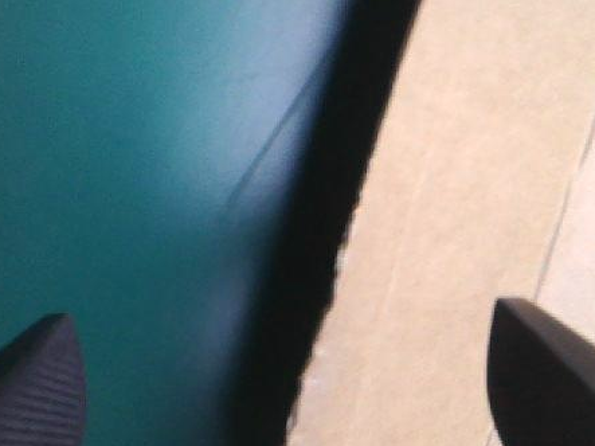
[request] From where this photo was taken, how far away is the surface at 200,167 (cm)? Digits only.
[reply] 20.3
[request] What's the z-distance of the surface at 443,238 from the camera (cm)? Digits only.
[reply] 19.4
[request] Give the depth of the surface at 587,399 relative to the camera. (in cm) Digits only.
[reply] 8.9
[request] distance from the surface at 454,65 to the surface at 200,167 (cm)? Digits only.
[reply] 8.0
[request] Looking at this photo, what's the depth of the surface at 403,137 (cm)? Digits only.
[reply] 17.1
